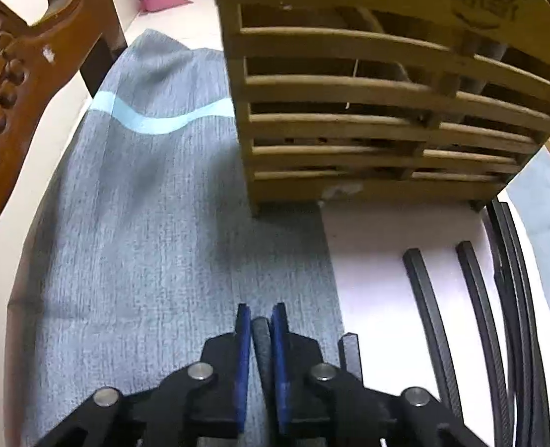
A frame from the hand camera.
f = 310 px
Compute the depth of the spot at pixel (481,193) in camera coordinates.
roughly 5 in
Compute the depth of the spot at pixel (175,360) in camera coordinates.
roughly 4 in
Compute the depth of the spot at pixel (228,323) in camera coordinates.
roughly 5 in
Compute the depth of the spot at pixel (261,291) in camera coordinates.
roughly 5 in
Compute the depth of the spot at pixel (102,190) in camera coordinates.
roughly 6 in
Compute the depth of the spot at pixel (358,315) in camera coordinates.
roughly 5 in
